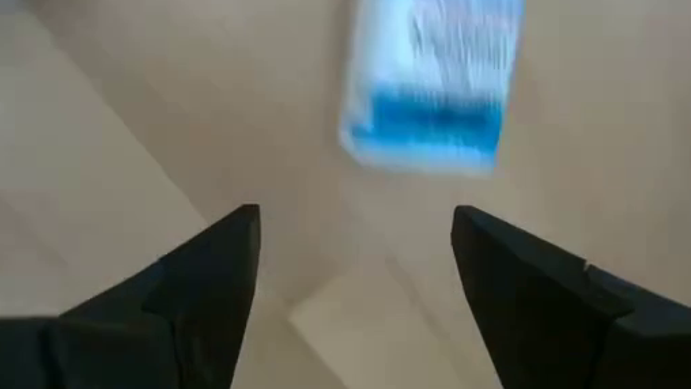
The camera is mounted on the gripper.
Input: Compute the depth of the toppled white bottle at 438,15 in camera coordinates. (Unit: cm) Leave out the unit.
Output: 12.8
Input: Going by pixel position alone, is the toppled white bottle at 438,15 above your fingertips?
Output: yes
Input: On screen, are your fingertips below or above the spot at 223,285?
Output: above
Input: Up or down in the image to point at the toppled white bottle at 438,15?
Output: up
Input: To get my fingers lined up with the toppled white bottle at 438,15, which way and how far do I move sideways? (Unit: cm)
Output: right by 2.4
